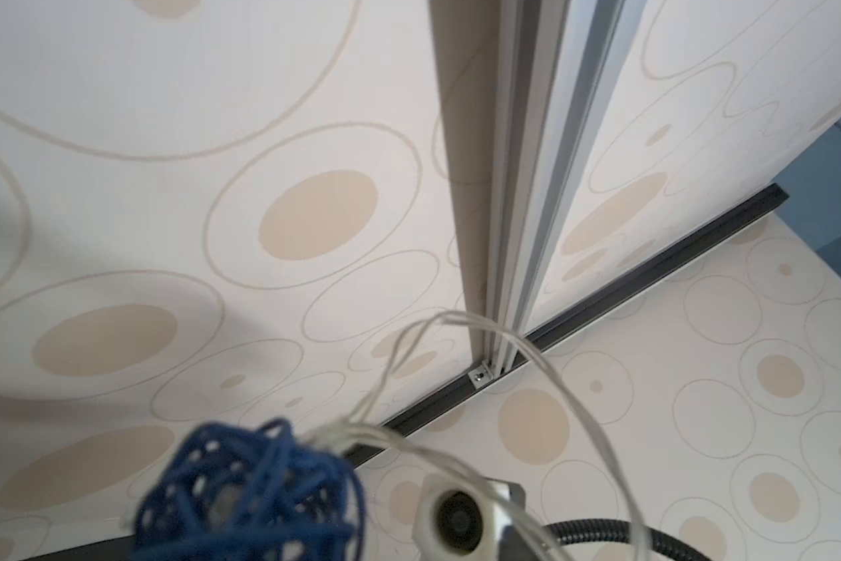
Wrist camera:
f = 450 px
Query: Wrist camera view: which way, up or down, to aim the gripper at the blue ball at pixel (242, 538)?
Result: up
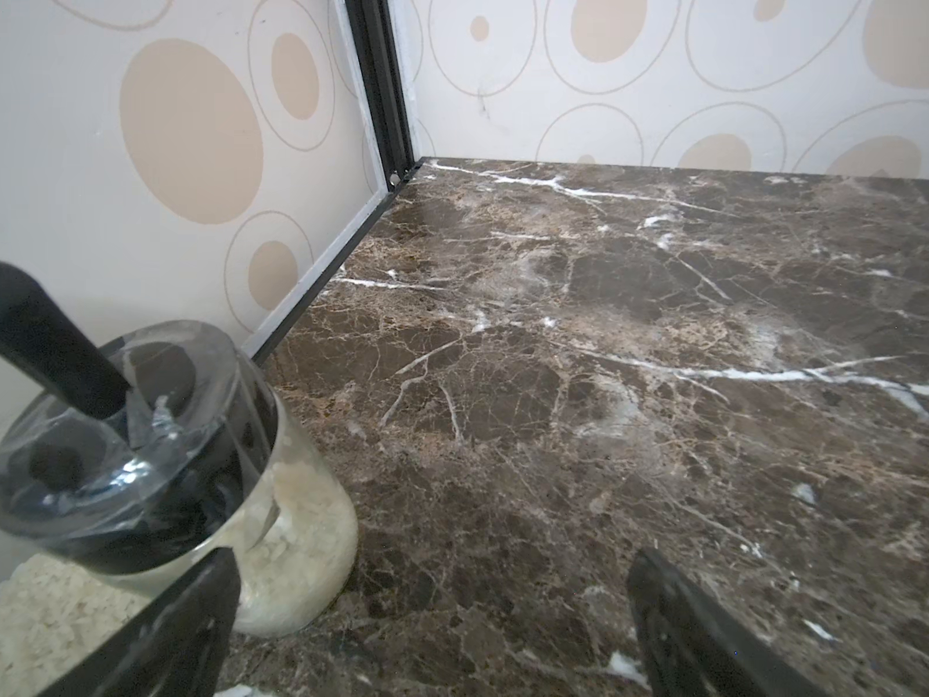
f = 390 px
Query: Wrist camera view: which way, up or down, to aim the gripper at the black-handled scoop at pixel (26, 339)?
Result: up
